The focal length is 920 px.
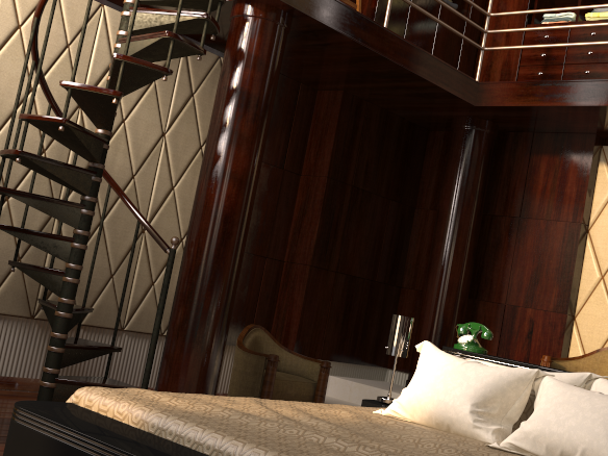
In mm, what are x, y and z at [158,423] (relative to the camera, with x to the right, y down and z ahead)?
(-379, 508, 2427)

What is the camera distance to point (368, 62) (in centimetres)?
548

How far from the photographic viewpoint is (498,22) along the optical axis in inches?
275

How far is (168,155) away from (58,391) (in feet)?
5.52

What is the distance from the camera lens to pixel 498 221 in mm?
6510

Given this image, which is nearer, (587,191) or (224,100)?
(224,100)

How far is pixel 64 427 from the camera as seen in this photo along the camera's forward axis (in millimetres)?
2283

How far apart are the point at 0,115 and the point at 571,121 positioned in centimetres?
351

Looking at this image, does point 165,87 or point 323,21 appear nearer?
point 323,21

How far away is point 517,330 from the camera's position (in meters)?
6.26

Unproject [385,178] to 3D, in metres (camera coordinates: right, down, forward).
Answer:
(0.59, -0.36, 6.69)

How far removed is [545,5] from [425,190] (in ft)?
5.48

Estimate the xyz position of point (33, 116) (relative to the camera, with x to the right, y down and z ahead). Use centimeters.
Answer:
(-121, -50, 414)

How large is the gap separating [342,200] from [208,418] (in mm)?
3915

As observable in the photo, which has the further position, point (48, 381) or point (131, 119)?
point (131, 119)

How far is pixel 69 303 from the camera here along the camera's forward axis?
14.5ft

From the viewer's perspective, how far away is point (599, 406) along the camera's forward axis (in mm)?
2905

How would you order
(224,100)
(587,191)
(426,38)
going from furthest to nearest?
(426,38) → (587,191) → (224,100)

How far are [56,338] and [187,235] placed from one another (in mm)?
827

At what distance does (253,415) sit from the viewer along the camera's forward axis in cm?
264

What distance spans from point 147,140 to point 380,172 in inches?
75.9

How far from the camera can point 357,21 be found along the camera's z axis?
5091 millimetres

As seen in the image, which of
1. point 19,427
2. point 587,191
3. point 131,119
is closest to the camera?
point 19,427
